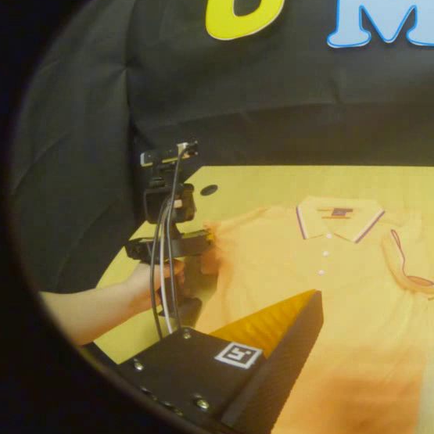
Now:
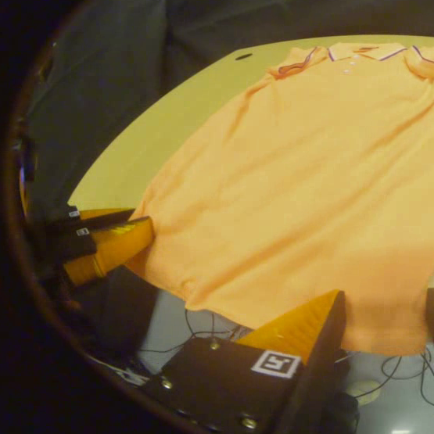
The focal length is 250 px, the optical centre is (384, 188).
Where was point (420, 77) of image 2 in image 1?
[401, 287]
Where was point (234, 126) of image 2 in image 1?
hidden
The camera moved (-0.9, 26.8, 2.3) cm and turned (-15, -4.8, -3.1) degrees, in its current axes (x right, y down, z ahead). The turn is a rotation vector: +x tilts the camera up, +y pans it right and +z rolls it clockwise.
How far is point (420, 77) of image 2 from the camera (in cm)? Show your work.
Match in image 1: (401, 287)
Lens distortion: too large to triangulate
Depth by eye ≈ 35.7 cm
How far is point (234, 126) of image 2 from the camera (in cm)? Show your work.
Match in image 1: hidden, so can't triangulate
Depth by eye ≈ 27.2 cm
